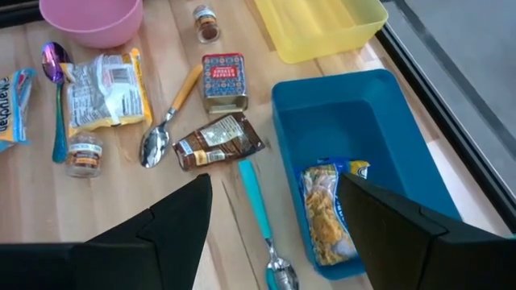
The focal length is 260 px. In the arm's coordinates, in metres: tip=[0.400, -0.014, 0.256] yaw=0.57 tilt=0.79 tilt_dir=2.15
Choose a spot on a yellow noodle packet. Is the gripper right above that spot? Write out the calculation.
Yellow noodle packet: at (327, 213)
Where the gripper would land: (267, 238)
Offset right in the picture ≈ 0.077 m
Offset up in the picture ≈ 0.029 m
Picture right, in the arm's axes = (cos(yaw), sin(yaw)) = (cos(0.57), sin(0.57)) = (0.842, 0.540)
Picture up, in the arm's axes = (-sin(yaw), cos(yaw)) = (-0.540, 0.842)
Move = offset right × picture right + offset up × picture up = 0.077 × (0.842, 0.540) + 0.029 × (-0.540, 0.842) = (0.049, 0.066) m
Goal = tip + move = (0.400, -0.014) + (0.049, 0.066) = (0.449, 0.052) m
Distance to move = √(0.049² + 0.066²) = 0.082 m
Lined up (within 0.02 m)? 0.082 ≥ 0.02, so no
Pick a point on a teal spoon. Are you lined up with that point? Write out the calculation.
Teal spoon: at (260, 213)
Where the gripper would land: (267, 238)
Offset right in the picture ≈ -0.009 m
Offset up in the picture ≈ 0.032 m
Picture right, in the arm's axes = (cos(yaw), sin(yaw)) = (cos(0.57), sin(0.57)) = (0.842, 0.540)
Picture up, in the arm's axes = (-sin(yaw), cos(yaw)) = (-0.540, 0.842)
Move = offset right × picture right + offset up × picture up = -0.009 × (0.842, 0.540) + 0.032 × (-0.540, 0.842) = (-0.025, 0.022) m
Goal = tip + move = (0.400, -0.014) + (-0.025, 0.022) = (0.375, 0.008) m
Distance to move = √((-0.025)² + 0.022²) = 0.033 m
Lined up (within 0.02 m)? 0.033 ≥ 0.02, so no
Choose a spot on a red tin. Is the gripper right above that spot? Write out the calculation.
Red tin: at (222, 80)
Where the gripper would land: (267, 238)
Offset right in the picture ≈ -0.065 m
Offset up in the picture ≈ 0.217 m
Picture right, in the arm's axes = (cos(yaw), sin(yaw)) = (cos(0.57), sin(0.57)) = (0.842, 0.540)
Picture up, in the arm's axes = (-sin(yaw), cos(yaw)) = (-0.540, 0.842)
Move = offset right × picture right + offset up × picture up = -0.065 × (0.842, 0.540) + 0.217 × (-0.540, 0.842) = (-0.172, 0.148) m
Goal = tip + move = (0.400, -0.014) + (-0.172, 0.148) = (0.228, 0.134) m
Distance to move = √((-0.172)² + 0.148²) = 0.227 m
Lined up (within 0.02 m)? 0.227 ≥ 0.02, so no
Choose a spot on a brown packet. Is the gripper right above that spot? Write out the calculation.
Brown packet: at (218, 144)
Where the gripper would land: (267, 238)
Offset right in the picture ≈ -0.069 m
Offset up in the picture ≈ 0.127 m
Picture right, in the arm's axes = (cos(yaw), sin(yaw)) = (cos(0.57), sin(0.57)) = (0.842, 0.540)
Picture up, in the arm's axes = (-sin(yaw), cos(yaw)) = (-0.540, 0.842)
Move = offset right × picture right + offset up × picture up = -0.069 × (0.842, 0.540) + 0.127 × (-0.540, 0.842) = (-0.127, 0.070) m
Goal = tip + move = (0.400, -0.014) + (-0.127, 0.070) = (0.273, 0.056) m
Distance to move = √((-0.127)² + 0.070²) = 0.145 m
Lined up (within 0.02 m)? 0.145 ≥ 0.02, so no
